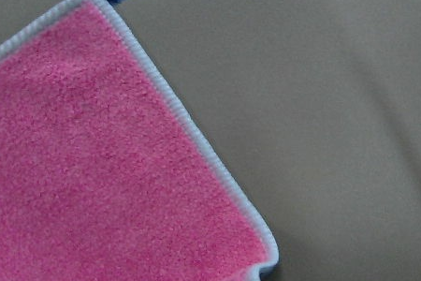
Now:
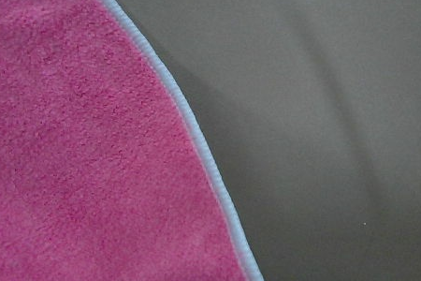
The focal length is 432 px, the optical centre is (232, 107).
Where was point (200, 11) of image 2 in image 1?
[239, 69]
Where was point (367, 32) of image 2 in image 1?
out of view
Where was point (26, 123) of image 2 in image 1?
[47, 184]
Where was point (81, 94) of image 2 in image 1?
[108, 157]
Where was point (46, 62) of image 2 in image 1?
[73, 121]
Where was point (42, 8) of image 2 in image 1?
[74, 65]
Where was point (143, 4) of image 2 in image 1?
[179, 60]
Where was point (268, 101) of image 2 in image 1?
[311, 169]
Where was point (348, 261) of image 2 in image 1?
out of view
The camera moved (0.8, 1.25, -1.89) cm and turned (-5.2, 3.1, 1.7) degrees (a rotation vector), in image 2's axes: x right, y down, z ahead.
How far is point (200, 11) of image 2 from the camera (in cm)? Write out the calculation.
In image 1: (239, 69)
Lens distortion: small
With the camera's turn undone = (239, 69) rotated by (5.2, -3.1, -1.7) degrees = (214, 29)
Shift in y = 29 - 11 = 18 px
Pixels from centre = 29 - 107 = -78 px
Depth = (focal length * move down - pixels from centre * move ahead) / shift = (432 * 1.25 - (-78) * (-1.89)) / 18 = (540 - 147.42) / 18 = 392.58 / 18 = 21.8 cm
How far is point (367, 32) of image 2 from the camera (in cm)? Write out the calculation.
In image 1: out of view, so can't triangulate
Estimated depth ≈ 22.0 cm
